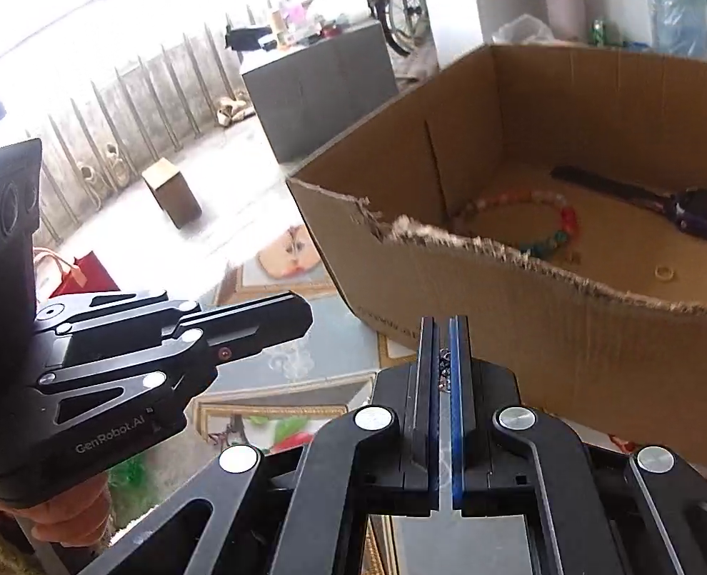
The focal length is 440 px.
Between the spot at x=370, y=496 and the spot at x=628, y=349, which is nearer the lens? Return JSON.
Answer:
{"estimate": "spot at x=370, y=496"}
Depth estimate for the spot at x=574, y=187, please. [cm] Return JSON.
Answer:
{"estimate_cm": 33.3}
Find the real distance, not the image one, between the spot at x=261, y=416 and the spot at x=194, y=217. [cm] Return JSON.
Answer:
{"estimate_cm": 145.2}
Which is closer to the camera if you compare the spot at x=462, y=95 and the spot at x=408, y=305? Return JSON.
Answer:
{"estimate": "spot at x=408, y=305"}
